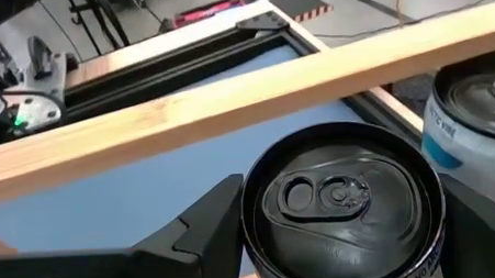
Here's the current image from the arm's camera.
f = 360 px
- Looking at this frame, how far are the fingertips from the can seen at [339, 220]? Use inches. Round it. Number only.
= 1
